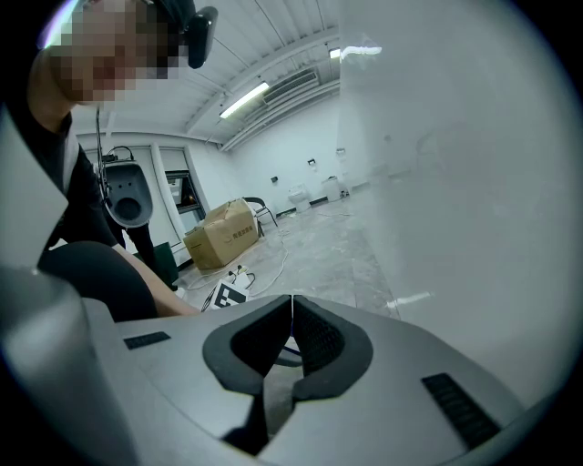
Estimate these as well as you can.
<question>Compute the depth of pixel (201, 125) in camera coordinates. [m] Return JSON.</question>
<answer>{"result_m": 2.539}</answer>
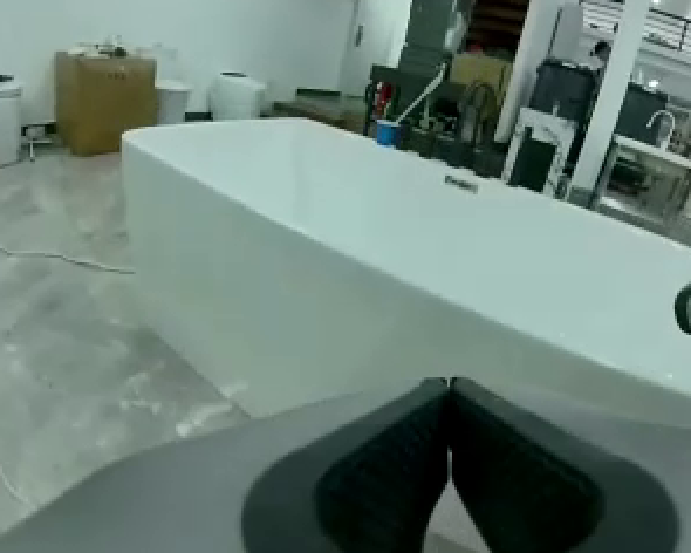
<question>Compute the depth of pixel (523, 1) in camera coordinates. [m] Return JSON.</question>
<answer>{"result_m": 3.072}</answer>
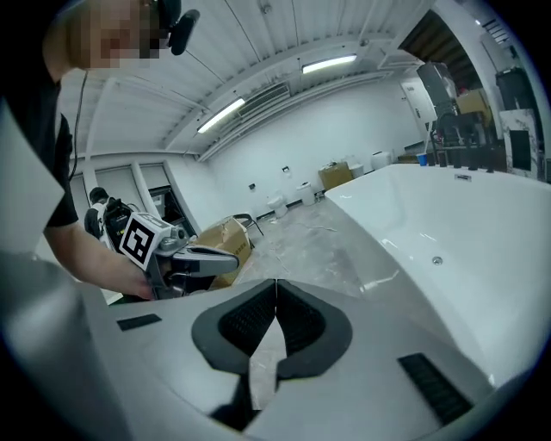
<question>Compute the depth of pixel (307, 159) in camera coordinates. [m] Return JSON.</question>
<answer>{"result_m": 3.438}</answer>
